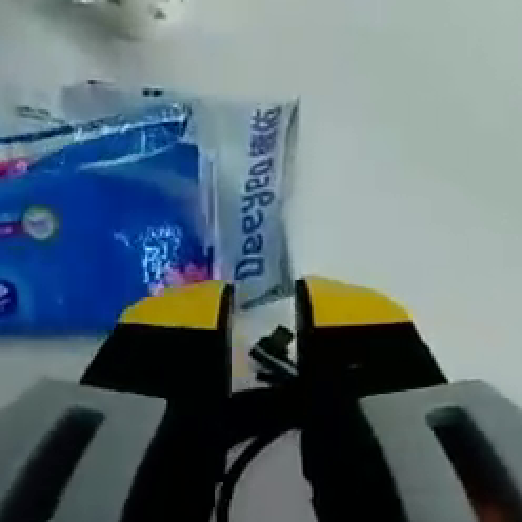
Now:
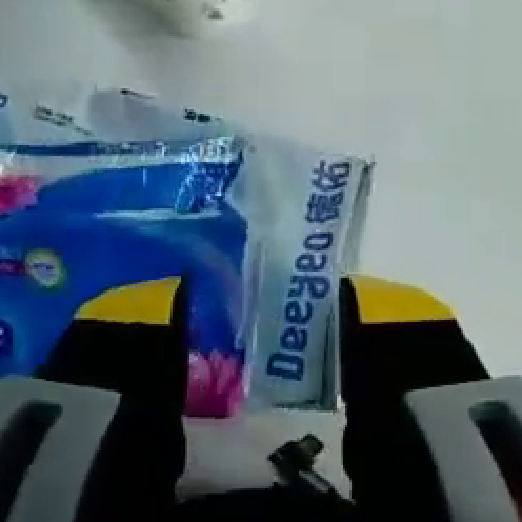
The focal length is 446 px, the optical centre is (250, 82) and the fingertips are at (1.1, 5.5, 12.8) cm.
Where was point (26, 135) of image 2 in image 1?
[10, 130]
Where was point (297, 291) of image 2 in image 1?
[249, 206]
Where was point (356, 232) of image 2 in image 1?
[291, 156]
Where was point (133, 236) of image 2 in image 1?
[112, 181]
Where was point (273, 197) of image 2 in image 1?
[220, 141]
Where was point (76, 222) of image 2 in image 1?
[64, 176]
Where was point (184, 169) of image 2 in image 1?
[146, 129]
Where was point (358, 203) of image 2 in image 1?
[290, 134]
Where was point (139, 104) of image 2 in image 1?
[104, 89]
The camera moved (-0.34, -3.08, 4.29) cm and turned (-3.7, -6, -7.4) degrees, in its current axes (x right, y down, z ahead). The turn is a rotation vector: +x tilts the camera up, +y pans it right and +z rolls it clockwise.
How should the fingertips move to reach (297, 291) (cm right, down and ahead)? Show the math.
In image 1: (249, 206)
Lens distortion: too large to triangulate
Depth by eye ≈ 14.1 cm
Right of the camera ≈ 1.6 cm
Down from the camera ≈ 7.2 cm
Offset = (right, down, depth) - fingertips = (1.6, 7.2, 14.1) - (1.1, 5.5, 12.8) = (0.5, 1.7, 1.3) cm
Is that point where the fingertips would close? maybe
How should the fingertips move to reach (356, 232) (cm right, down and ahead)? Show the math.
In image 1: (291, 156)
Lens distortion: too large to triangulate
Depth by eye ≈ 14.8 cm
Right of the camera ≈ 3.8 cm
Down from the camera ≈ 5.3 cm
Offset = (right, down, depth) - fingertips = (3.8, 5.3, 14.8) - (1.1, 5.5, 12.8) = (2.7, -0.2, 2.0) cm
Is that point where the fingertips would close? no
